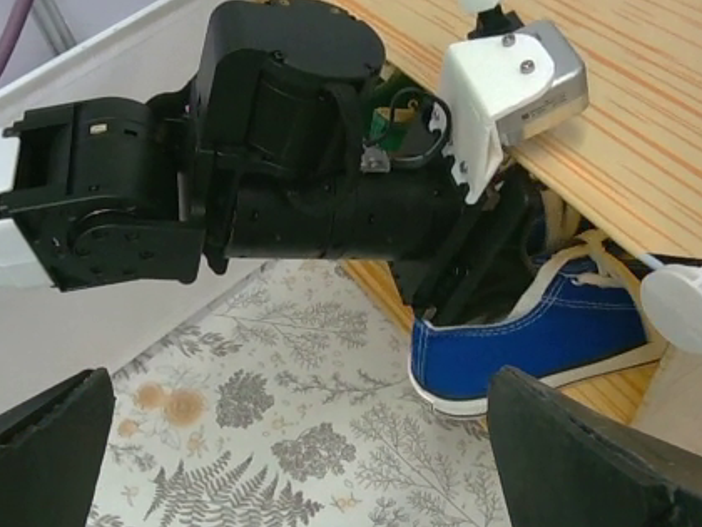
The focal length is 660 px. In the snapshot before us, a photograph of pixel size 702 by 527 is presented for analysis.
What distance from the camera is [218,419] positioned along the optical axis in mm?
603

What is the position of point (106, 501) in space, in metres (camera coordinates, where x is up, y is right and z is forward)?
(-0.214, -0.221, 0.563)

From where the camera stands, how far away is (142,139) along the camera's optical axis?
27.7 cm

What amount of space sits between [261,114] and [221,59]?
27 mm

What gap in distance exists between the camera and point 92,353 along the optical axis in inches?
21.43

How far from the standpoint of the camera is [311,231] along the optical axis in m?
0.305

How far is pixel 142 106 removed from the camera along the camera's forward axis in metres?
0.291

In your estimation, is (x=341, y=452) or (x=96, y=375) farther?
(x=341, y=452)

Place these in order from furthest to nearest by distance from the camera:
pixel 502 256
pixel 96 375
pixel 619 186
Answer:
pixel 502 256 → pixel 619 186 → pixel 96 375

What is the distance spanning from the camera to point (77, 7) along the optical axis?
101.4cm

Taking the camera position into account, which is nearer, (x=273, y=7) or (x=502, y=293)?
(x=273, y=7)

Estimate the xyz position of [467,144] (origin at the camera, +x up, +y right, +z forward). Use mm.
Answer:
(54, 52, 307)

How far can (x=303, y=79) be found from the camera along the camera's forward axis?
0.242 metres

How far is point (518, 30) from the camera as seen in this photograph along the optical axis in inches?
11.56

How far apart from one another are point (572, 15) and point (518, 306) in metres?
0.165

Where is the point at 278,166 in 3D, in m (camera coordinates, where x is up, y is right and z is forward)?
(0.040, -0.030, 0.271)

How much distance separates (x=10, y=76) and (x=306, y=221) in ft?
2.976

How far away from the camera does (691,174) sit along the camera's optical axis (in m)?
0.295

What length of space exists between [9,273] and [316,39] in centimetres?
16.8

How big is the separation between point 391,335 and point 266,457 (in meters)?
0.168

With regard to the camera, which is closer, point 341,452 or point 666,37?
point 666,37

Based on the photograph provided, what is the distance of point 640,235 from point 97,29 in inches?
39.14

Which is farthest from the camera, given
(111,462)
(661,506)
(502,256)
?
(111,462)
